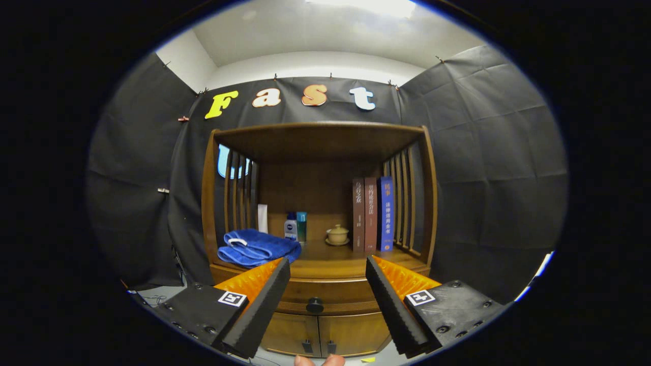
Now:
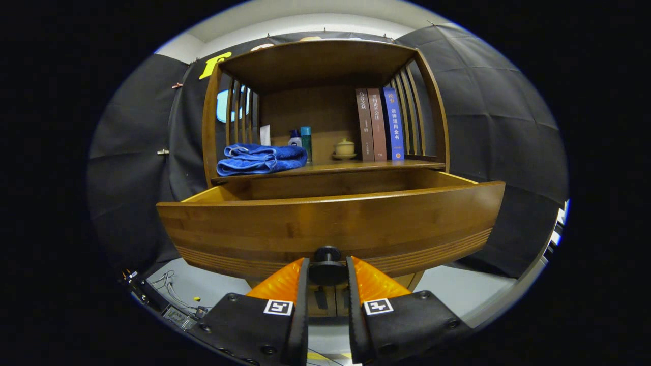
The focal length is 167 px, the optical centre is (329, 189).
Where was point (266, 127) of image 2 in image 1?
[264, 206]
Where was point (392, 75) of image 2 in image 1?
[393, 155]
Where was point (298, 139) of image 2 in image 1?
[294, 222]
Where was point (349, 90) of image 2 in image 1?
[347, 171]
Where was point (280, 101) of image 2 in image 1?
[279, 175]
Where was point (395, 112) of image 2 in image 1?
[390, 205]
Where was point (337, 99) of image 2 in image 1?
[335, 178]
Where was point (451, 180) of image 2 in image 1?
hidden
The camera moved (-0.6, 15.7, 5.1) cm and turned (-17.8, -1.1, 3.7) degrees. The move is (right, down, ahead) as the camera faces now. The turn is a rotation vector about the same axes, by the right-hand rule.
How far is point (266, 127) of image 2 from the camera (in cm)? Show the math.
Match in image 1: (264, 206)
Lens distortion: too large to triangulate
Depth by eye ≈ 52.5 cm
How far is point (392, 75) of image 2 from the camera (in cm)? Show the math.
Match in image 1: (393, 155)
Lens distortion: too large to triangulate
Depth by eye ≈ 43.2 cm
